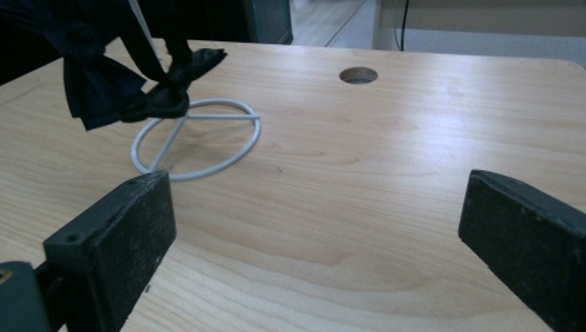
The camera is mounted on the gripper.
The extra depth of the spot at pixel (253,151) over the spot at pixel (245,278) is 9.7 centimetres.
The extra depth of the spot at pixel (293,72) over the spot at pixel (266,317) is 23.5 centimetres.
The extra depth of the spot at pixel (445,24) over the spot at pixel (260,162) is 101.0 centimetres.
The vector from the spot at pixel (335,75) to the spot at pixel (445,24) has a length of 119.0 centimetres.
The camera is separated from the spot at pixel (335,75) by 39.6 centimetres.
